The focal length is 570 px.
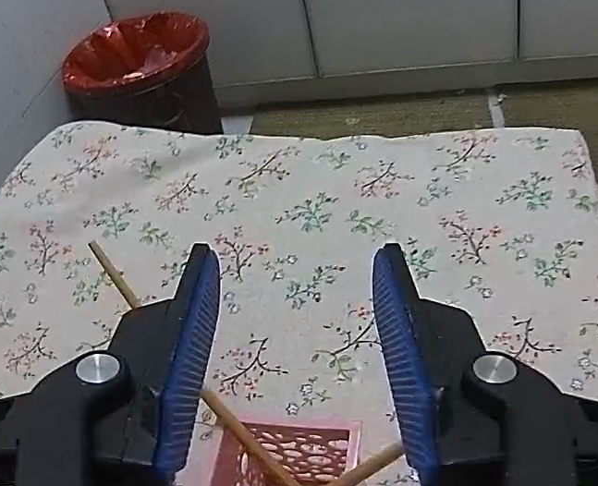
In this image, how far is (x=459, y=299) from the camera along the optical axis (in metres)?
0.427

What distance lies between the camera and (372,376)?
0.403 meters

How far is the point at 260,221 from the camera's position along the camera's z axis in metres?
0.521

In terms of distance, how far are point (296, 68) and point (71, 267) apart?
0.701 meters

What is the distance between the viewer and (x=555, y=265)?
0.424 meters

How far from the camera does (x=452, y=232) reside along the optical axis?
47.0 centimetres

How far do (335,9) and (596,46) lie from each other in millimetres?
524

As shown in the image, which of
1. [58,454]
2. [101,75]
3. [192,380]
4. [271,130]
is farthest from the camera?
[271,130]

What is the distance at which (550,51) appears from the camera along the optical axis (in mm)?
983

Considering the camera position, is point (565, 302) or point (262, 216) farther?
point (262, 216)

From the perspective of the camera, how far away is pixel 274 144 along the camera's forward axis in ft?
1.934

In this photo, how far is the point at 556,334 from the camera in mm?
387

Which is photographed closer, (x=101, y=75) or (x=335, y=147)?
(x=335, y=147)

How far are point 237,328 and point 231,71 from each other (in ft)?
2.517

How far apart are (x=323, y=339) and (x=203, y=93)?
60.0 cm

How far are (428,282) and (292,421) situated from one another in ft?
0.649

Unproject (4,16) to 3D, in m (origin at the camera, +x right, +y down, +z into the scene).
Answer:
(-0.449, -0.321, 0.726)

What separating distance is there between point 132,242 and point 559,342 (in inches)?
15.01

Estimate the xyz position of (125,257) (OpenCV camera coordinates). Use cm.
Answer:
(-16.1, 1.7, 51.7)

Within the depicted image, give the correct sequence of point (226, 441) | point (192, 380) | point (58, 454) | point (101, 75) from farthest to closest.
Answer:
point (101, 75) → point (226, 441) → point (192, 380) → point (58, 454)

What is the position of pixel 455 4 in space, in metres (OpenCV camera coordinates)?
(0.285, -0.421, 0.934)

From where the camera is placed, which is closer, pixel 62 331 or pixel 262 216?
pixel 62 331

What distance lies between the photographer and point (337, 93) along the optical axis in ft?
3.642
